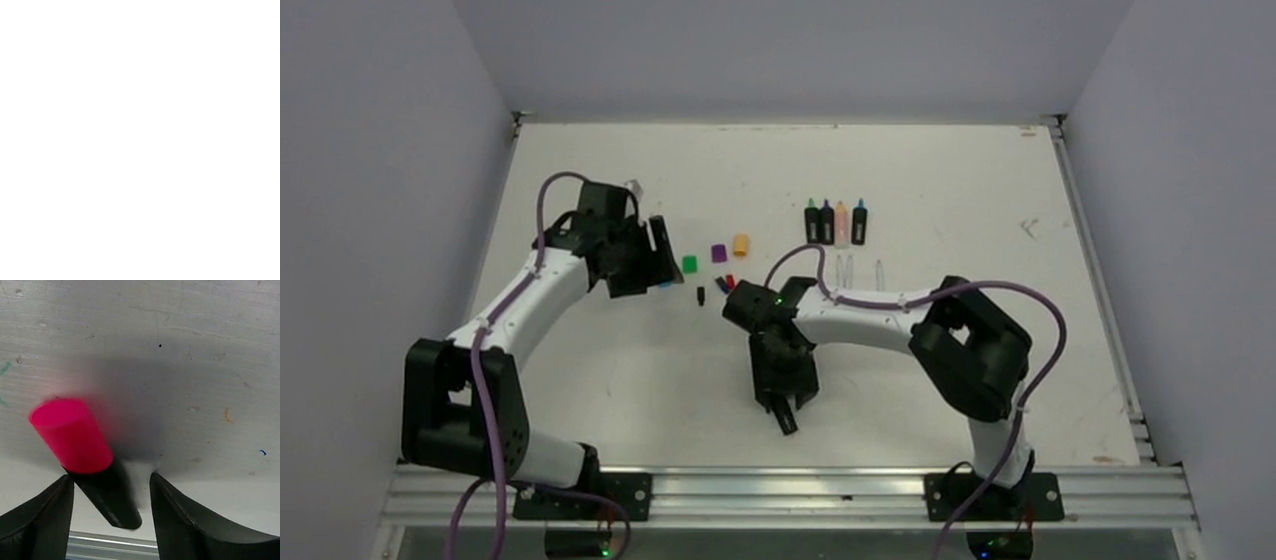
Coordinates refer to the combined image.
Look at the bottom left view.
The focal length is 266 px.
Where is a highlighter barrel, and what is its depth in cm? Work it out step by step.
Position in the image: (109, 500)
Opposite edges: (95, 505), (128, 478)
Apparent size = √((128 - 95)² + (505 - 478)²) = 43 px
Physical size ≈ 2.4 cm
Distance from the camera = focal length · physical size / apparent size = 266 · 2.4 / 43 = 14.8 cm
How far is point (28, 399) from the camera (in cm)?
11.3
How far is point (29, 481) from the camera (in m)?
0.16
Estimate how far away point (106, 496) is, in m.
0.14
